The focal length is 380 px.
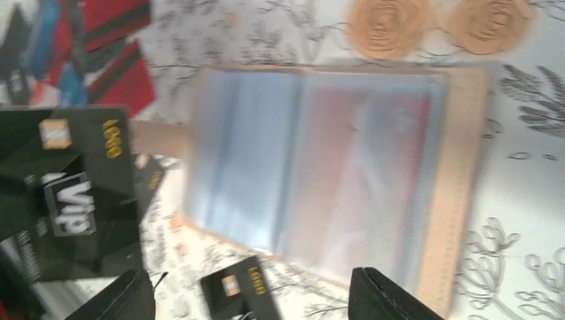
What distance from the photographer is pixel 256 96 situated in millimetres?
217

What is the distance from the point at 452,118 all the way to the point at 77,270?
0.173m

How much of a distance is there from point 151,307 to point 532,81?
0.153 m

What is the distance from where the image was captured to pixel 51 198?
0.473 ft

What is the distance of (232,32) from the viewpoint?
226 mm

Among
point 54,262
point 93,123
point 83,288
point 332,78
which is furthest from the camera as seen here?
point 83,288

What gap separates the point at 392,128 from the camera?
0.176 metres

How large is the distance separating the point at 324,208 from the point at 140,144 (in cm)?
13.6

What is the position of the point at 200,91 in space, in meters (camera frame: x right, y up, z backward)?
(-0.053, 0.044, -0.240)

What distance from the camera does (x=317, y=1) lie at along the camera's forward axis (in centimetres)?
19.6

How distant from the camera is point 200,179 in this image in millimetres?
241

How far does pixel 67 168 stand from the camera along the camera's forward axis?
140 millimetres

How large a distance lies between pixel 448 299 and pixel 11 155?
0.601 ft

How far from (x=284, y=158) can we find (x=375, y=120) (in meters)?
0.053

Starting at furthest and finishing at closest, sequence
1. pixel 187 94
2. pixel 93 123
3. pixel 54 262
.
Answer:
pixel 187 94, pixel 54 262, pixel 93 123

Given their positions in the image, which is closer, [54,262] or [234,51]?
[54,262]

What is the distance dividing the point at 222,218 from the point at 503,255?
14.4cm

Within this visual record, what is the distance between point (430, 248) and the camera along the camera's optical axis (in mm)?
168

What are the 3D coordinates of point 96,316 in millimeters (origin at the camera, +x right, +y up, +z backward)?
(-34, -28, -66)

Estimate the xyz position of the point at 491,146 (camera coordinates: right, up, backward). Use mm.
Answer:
(81, 5, -156)

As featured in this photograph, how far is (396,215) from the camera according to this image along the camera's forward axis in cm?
17.6

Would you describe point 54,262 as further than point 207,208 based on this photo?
No

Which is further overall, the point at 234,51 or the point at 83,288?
the point at 83,288
